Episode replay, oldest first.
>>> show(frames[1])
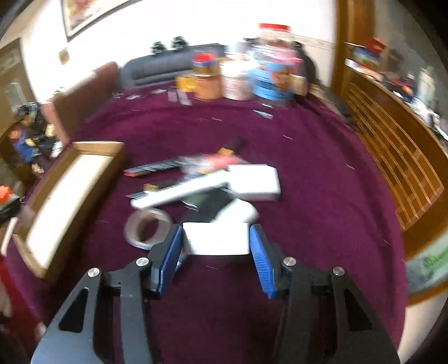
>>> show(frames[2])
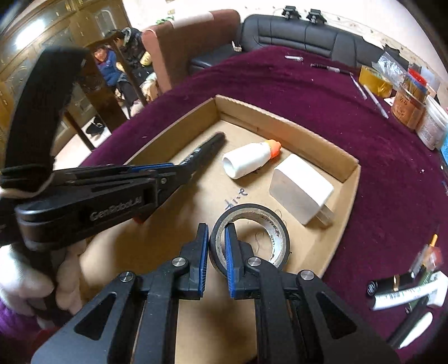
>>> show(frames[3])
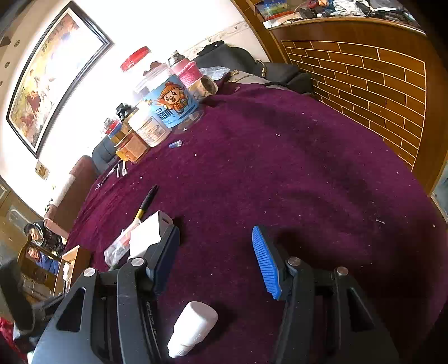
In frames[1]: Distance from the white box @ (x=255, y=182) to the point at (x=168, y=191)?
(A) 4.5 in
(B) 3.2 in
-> (A) 4.5 in
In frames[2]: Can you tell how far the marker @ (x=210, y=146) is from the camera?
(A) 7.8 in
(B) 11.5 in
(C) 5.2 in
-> (A) 7.8 in
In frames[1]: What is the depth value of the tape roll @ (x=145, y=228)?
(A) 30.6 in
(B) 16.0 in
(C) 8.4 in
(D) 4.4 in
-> (C) 8.4 in
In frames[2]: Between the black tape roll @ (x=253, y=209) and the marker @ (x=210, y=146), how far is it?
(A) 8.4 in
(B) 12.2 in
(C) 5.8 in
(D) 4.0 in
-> (D) 4.0 in
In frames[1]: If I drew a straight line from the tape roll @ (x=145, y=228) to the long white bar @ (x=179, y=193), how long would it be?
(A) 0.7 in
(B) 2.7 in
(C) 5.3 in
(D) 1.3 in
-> (B) 2.7 in
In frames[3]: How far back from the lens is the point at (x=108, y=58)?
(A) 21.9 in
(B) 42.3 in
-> (B) 42.3 in
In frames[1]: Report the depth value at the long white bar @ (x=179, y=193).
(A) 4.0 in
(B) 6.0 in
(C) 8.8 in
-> (C) 8.8 in
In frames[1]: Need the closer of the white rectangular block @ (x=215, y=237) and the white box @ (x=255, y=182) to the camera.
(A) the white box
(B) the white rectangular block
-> (B) the white rectangular block
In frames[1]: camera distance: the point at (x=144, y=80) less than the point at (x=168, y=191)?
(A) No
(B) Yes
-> (A) No
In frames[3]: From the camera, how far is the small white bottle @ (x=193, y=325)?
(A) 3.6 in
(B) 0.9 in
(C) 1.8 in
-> (A) 3.6 in
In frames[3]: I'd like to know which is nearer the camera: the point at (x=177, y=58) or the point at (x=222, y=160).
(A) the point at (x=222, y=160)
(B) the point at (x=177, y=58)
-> (A) the point at (x=222, y=160)
